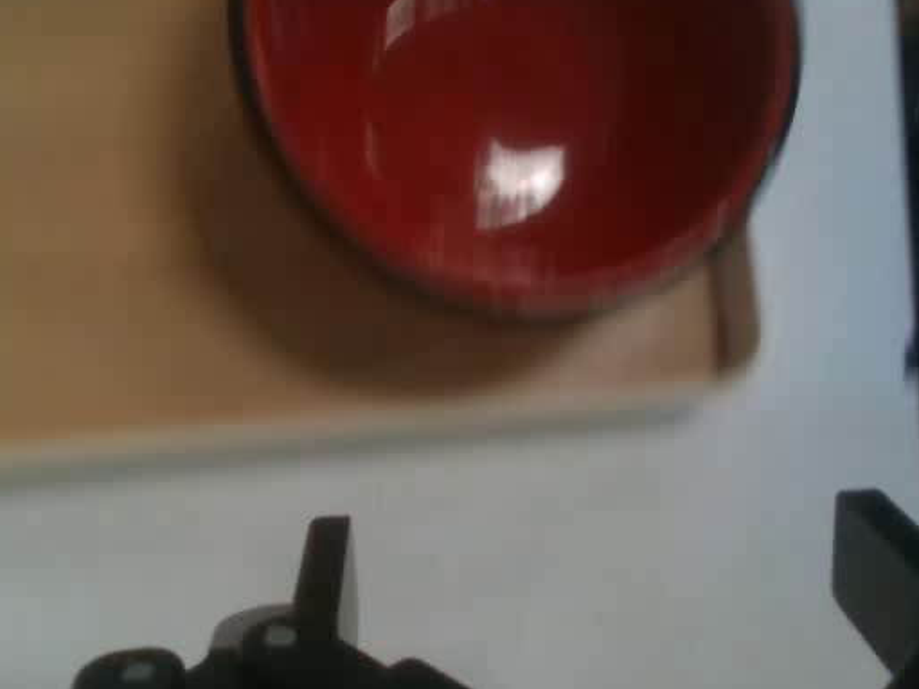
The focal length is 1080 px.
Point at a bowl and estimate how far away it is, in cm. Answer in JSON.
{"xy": [533, 114], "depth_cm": 33.2}
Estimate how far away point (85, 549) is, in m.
0.32
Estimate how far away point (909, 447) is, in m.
0.36
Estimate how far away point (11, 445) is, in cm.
32.0
